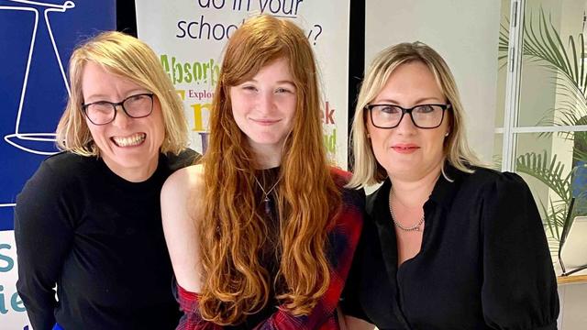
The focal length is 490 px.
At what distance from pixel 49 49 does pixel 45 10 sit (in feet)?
0.51

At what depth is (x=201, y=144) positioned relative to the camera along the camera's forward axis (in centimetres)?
240

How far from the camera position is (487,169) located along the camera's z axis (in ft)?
4.34

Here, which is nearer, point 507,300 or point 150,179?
point 507,300

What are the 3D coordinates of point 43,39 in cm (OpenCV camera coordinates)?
(-103, -52, 204)

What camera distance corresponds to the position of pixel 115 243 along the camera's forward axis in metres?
1.37

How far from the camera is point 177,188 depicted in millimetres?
1303

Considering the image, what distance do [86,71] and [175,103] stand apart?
25cm

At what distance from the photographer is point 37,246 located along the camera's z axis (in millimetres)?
1365

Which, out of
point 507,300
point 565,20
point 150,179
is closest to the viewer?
point 507,300

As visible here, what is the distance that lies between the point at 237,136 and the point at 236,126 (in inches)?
1.0

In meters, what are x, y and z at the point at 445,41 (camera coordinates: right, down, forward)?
(0.89, -0.73, 2.90)

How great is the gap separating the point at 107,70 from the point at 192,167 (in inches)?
13.4

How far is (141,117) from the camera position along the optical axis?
135 centimetres

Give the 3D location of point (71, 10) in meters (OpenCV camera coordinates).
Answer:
(-0.94, -0.65, 2.07)

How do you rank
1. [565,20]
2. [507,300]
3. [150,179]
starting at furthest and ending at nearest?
1. [565,20]
2. [150,179]
3. [507,300]

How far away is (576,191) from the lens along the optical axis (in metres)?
3.11

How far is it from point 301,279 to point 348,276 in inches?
7.9

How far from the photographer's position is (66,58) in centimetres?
208

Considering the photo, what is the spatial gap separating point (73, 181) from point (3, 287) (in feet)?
3.58

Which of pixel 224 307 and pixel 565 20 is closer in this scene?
pixel 224 307

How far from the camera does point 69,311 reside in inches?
56.3
